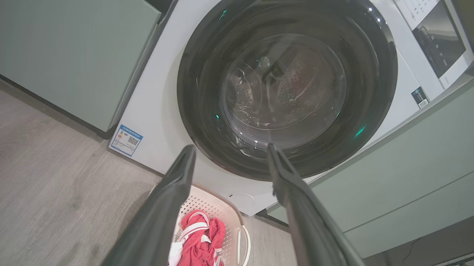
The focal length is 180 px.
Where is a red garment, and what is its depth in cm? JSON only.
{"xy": [198, 256], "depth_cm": 48.8}
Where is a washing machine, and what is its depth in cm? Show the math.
Location: (303, 75)
Edges: (126, 107), (426, 107)
Size in pixels = 426 - 126 = 300 px
Real size ~ 77.9 cm
Distance from the camera = focal length * real size / size in pixels = 180 * 77.9 / 300 = 46.7 cm
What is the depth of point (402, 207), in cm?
71.6
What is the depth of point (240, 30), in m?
0.354
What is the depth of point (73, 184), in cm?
48.9
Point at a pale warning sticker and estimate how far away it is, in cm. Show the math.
Location: (127, 139)
Edges: (115, 135), (136, 146)
Size in pixels = sqrt((136 - 115)**2 + (146 - 135)**2) = 24 px
Real size ~ 7.0 cm
Distance from the camera = focal length * real size / size in pixels = 180 * 7.0 / 24 = 52.5 cm
